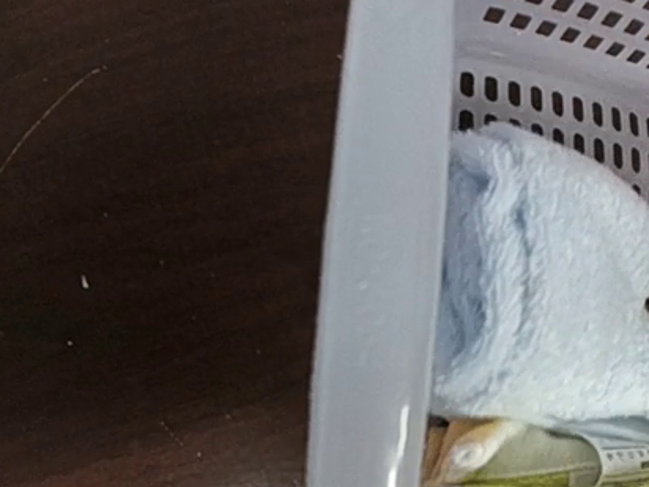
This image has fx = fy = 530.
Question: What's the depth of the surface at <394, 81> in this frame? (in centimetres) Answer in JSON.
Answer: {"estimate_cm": 7.3}

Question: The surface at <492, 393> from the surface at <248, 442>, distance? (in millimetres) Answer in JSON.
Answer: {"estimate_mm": 90}

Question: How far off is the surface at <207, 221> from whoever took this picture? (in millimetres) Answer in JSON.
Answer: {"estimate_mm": 176}

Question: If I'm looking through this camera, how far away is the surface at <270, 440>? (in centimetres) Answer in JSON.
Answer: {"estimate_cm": 17.1}

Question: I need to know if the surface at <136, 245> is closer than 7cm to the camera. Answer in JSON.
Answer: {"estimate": false}

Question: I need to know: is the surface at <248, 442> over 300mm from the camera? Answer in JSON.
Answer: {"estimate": false}

